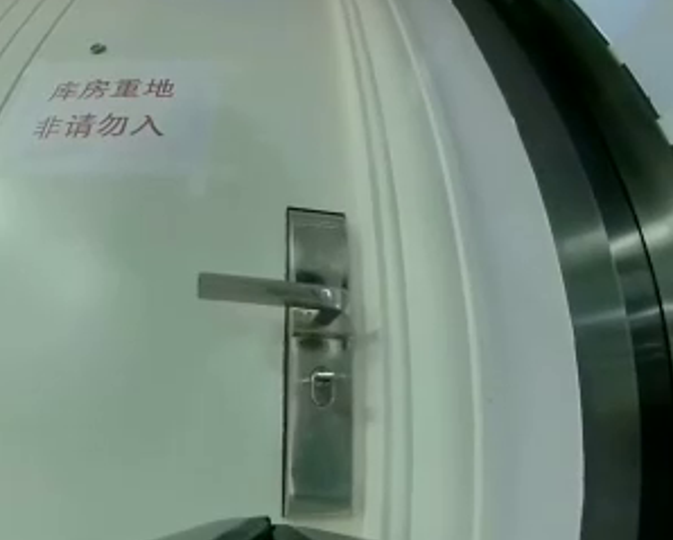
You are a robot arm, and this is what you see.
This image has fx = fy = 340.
Say the depth of the lock plate located at (319, 355). Give it in metres. Number only. -> 0.335
What depth would a depth sensor at the camera report for point (208, 450)? Give it in metres. Number only. -> 0.272
Is the lever handle located at (267, 294) out past 0.1 m from the camera? -> Yes
In terms of depth, which comes first from the camera: point (333, 297) or point (281, 184)? -> point (333, 297)
Point (333, 297) is how far from the lock plate located at (319, 355)? Give it in metres. Number only. -> 0.069
What distance separates point (269, 245) from the camera? Give it in metres. Number only. -> 0.382
